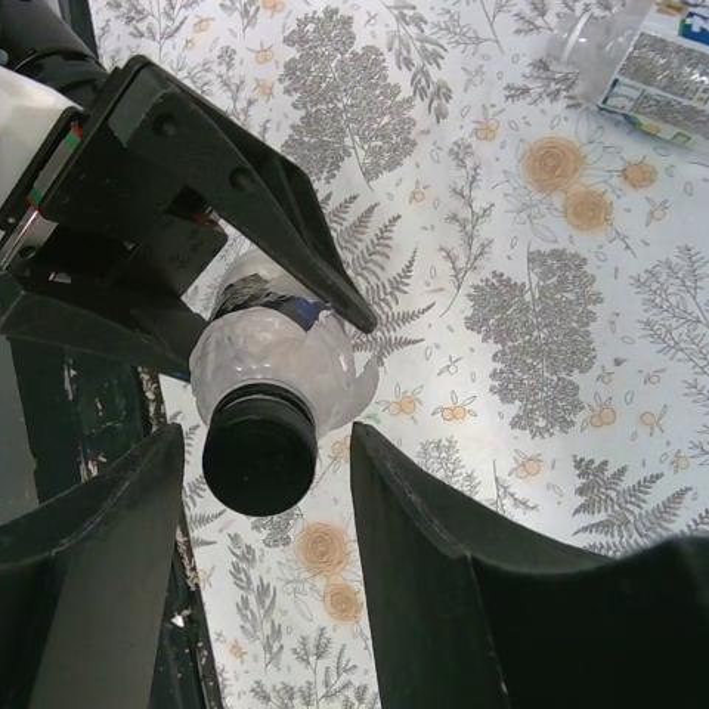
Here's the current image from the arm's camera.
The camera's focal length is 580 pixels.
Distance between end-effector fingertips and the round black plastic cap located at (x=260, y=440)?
0.2 cm
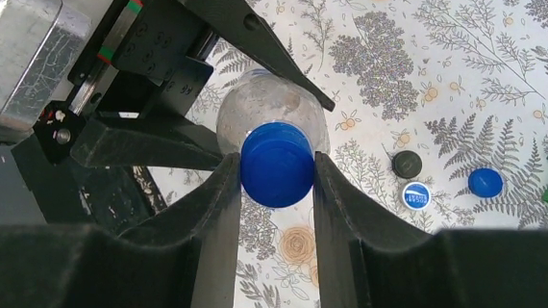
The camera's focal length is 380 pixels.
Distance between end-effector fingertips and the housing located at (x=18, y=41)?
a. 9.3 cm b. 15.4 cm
a. 9.3 cm
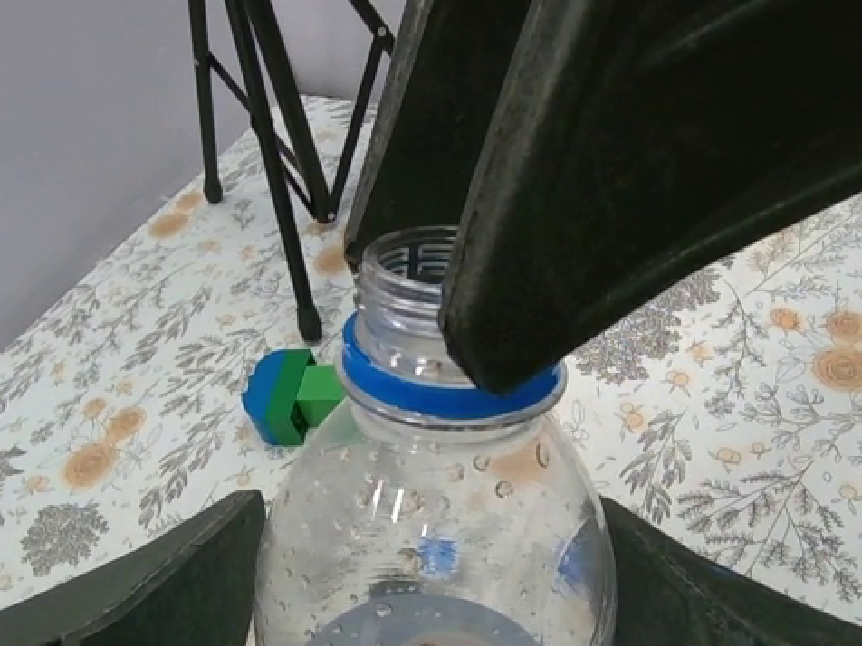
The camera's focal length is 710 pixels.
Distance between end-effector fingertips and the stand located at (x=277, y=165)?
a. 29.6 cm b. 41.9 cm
b. 41.9 cm
